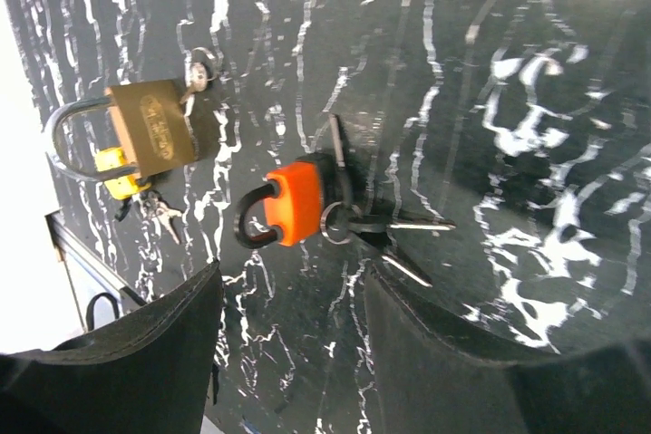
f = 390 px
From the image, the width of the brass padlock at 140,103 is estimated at 2 inches.
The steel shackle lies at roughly 10 inches from the camera.
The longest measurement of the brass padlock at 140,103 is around 4 inches.
